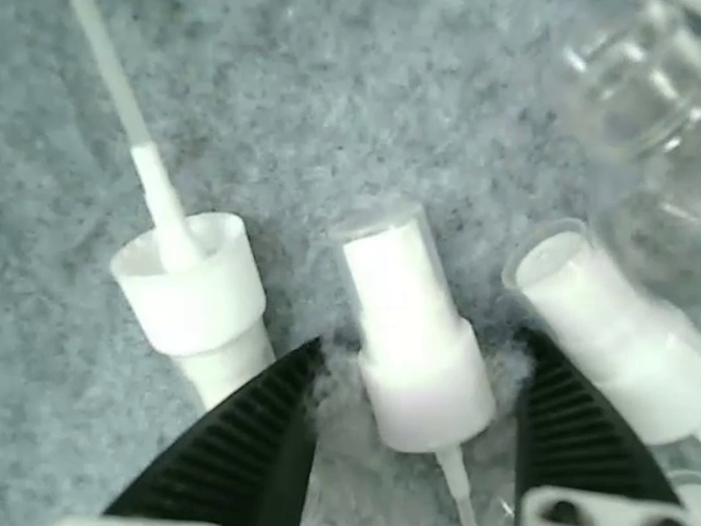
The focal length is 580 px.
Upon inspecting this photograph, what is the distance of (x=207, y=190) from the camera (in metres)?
0.11

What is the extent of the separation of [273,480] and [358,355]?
1.38 inches

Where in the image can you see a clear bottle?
(672, 129)

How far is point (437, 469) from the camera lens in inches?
5.24

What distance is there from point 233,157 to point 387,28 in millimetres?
35

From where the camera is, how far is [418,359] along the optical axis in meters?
0.10

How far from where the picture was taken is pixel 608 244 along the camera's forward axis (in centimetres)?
10.4

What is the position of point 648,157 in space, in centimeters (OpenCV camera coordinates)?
(5.1, -1.8, 9.8)

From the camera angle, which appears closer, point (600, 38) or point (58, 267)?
point (600, 38)

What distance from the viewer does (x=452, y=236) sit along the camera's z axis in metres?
0.11

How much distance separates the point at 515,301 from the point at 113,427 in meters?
0.10

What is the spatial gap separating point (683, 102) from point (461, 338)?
2.10 inches

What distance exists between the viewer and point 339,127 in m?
0.10

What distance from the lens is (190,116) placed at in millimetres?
102

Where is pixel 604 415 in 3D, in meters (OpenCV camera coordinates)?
(0.040, 0.024, 0.089)

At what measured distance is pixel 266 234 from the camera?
0.363 feet

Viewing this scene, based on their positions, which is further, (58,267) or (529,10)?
(58,267)
